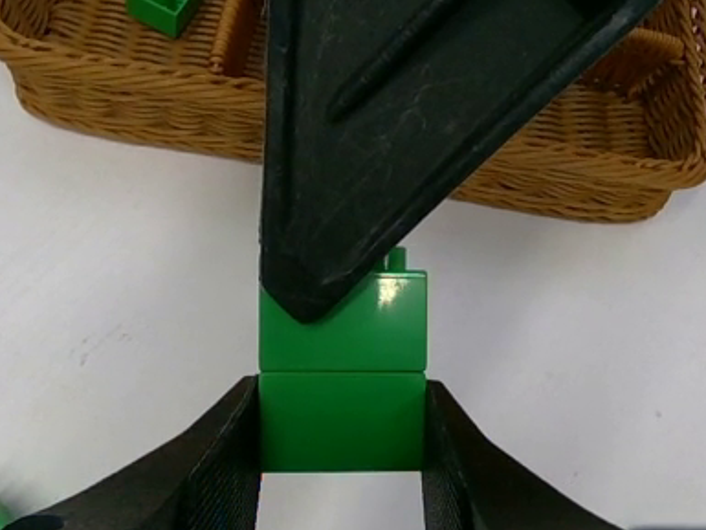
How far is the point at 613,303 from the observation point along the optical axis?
0.40 meters

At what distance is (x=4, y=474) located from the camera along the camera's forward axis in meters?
0.32

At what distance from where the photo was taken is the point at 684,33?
0.42 metres

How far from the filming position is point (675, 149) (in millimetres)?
408

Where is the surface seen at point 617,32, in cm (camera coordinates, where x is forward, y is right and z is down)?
(11.2, 4.1, -3.6)

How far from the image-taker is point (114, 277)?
0.36m

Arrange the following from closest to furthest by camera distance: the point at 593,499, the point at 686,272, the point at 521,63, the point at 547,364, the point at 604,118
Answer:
the point at 521,63, the point at 593,499, the point at 547,364, the point at 686,272, the point at 604,118

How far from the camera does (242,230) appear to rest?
0.39m

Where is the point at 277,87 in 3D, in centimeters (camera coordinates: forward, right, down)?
(12.0, -1.2, -2.9)

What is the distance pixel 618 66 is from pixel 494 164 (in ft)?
0.43

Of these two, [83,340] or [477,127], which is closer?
[477,127]

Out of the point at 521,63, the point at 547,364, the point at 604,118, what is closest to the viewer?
the point at 521,63

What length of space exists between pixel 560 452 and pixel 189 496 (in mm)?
304

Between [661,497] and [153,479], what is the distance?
1.084ft

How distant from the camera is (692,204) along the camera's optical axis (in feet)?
1.44

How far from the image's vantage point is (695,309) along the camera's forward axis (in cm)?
40.5

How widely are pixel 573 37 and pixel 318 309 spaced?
0.200 ft

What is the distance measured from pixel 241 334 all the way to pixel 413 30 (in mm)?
262

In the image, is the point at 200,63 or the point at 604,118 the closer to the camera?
the point at 200,63

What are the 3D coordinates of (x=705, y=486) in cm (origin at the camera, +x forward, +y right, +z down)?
(35.7, 18.2, 11.4)

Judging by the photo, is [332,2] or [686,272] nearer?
[332,2]

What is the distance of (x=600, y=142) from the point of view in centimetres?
44.2

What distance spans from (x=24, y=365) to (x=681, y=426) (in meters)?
0.33
